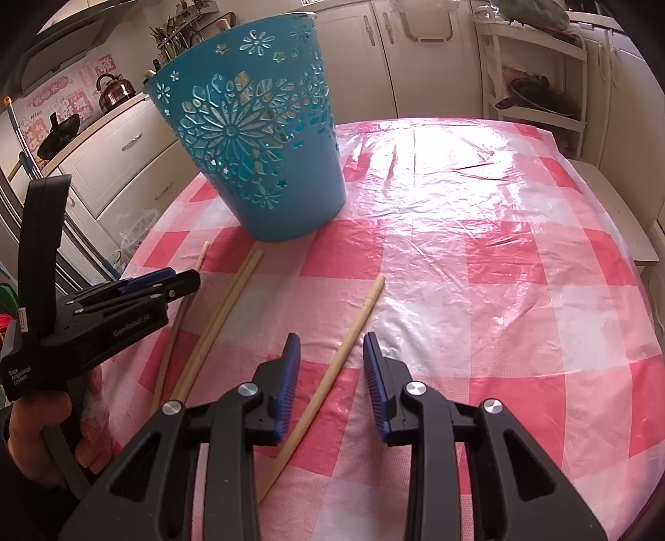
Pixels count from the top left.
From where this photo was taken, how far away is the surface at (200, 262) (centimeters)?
around 21.6 cm
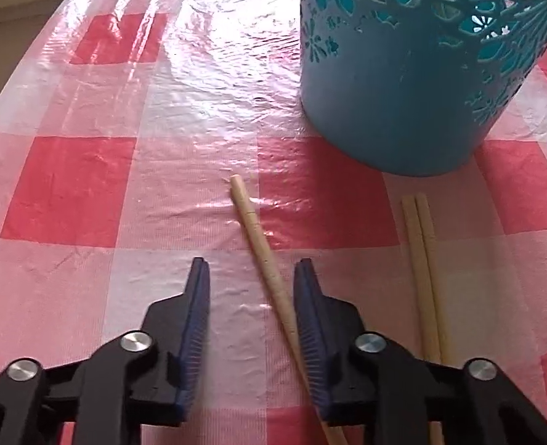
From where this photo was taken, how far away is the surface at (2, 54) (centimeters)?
around 86.2 cm
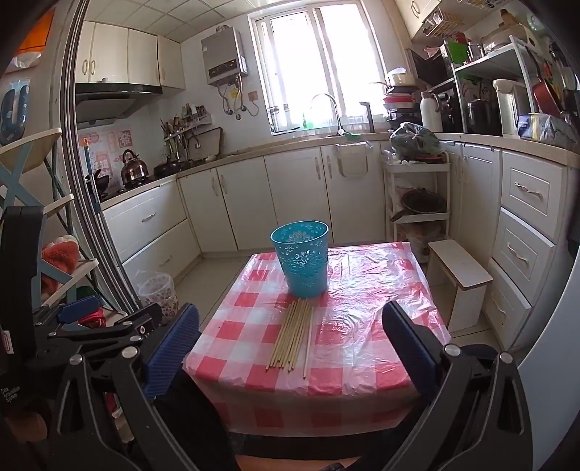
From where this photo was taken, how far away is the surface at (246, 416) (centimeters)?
around 33.8 cm
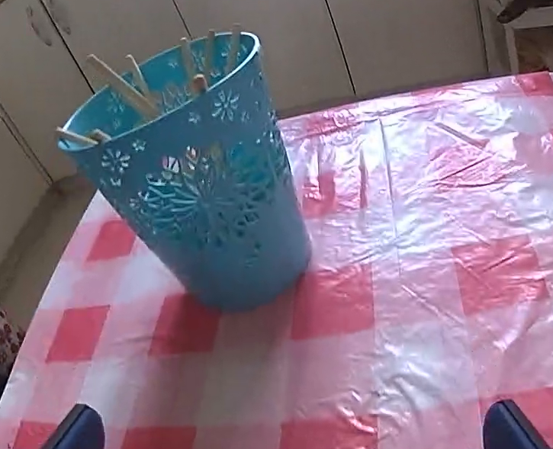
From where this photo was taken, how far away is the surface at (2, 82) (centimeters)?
around 131.0 cm
